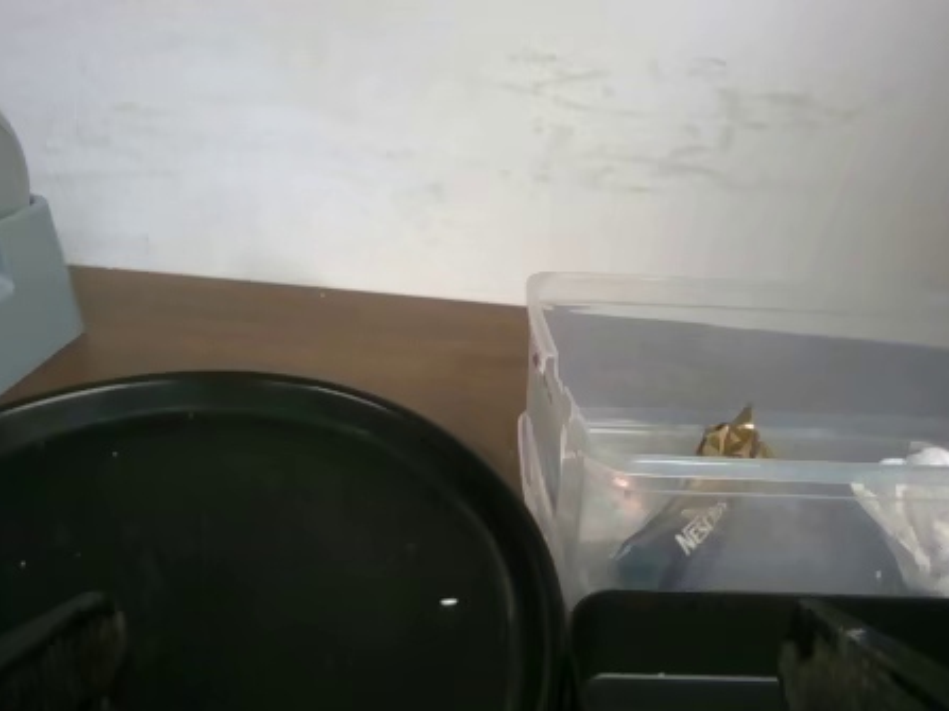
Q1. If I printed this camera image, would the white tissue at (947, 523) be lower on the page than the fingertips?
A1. No.

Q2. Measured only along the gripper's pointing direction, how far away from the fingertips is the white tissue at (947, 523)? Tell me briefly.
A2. 6.0 inches ahead.

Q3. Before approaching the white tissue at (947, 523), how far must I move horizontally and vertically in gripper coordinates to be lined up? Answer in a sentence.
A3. It's 7.8 inches to the right and 3.7 inches down.

